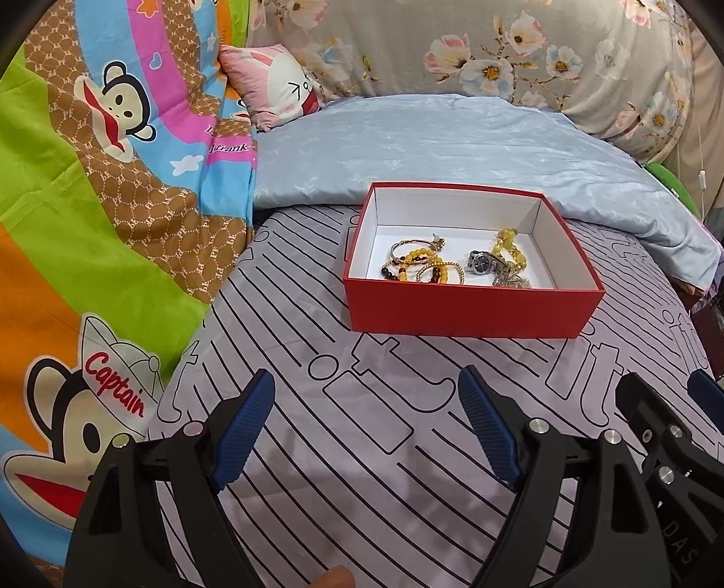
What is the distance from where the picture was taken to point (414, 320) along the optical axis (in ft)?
0.77

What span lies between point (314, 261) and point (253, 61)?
77.8cm

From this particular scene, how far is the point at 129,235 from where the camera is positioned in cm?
26.5

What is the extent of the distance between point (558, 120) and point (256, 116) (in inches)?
43.87

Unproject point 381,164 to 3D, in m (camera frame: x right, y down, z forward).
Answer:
(0.033, -0.216, 0.440)

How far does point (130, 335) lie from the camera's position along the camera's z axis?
208mm

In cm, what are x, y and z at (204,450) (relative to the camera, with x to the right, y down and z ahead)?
(-4.6, 4.5, 6.3)

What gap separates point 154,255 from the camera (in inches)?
12.00

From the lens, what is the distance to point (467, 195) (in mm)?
324

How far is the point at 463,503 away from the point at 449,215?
1.055 feet

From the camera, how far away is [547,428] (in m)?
0.07

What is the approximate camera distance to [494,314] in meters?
0.21

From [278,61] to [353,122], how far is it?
1.275 ft

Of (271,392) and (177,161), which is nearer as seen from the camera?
(271,392)

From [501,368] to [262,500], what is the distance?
0.22 m

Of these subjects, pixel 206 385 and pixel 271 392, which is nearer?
pixel 271 392

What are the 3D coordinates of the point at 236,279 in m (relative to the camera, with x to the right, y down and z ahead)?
(-0.154, -0.018, 0.322)

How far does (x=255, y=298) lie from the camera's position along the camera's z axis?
29.6 centimetres

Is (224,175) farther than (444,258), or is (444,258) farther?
(224,175)

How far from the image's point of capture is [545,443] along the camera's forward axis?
0.06m

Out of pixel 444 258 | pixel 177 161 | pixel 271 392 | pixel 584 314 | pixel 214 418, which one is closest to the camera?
pixel 214 418

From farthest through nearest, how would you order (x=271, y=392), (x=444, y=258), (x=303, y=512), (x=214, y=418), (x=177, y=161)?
1. (x=177, y=161)
2. (x=444, y=258)
3. (x=303, y=512)
4. (x=271, y=392)
5. (x=214, y=418)

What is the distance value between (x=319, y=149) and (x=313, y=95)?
1.841 feet
